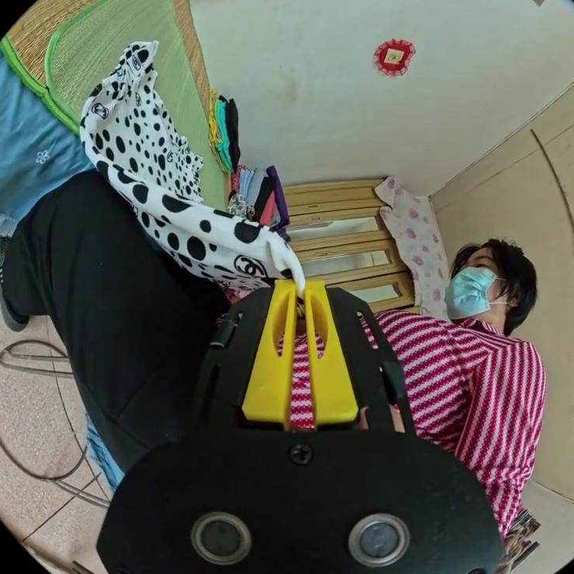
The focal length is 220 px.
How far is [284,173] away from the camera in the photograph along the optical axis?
2.262 meters

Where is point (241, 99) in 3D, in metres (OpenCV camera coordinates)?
(-0.355, -1.349, 1.229)

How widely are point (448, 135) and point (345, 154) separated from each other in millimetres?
1240

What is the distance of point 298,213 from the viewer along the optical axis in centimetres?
244.7

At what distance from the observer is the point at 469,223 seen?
2.463 metres

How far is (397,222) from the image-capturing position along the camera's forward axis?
7.897 ft

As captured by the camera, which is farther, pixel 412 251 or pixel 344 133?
pixel 412 251

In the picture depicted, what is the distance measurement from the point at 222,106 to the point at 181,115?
0.657 meters

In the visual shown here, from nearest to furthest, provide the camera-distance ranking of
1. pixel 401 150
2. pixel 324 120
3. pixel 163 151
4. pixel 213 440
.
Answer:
pixel 213 440
pixel 163 151
pixel 324 120
pixel 401 150

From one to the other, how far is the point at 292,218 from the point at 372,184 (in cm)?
116.7

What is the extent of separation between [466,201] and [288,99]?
114.62 inches

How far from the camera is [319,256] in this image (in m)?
2.419

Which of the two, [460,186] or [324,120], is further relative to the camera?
[460,186]

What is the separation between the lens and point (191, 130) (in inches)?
30.47

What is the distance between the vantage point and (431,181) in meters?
2.653

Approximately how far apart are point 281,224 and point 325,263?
27.12 inches

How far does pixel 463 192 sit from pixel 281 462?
3.883m

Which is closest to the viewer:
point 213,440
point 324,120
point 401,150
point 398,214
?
point 213,440

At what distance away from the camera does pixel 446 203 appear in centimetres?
286.9

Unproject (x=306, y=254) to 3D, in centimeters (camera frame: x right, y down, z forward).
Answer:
(21.2, -36.3, 241.5)

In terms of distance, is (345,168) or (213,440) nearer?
(213,440)

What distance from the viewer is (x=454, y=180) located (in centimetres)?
256.8

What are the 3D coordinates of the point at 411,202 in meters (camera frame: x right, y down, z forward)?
(1.634, -1.120, 2.480)
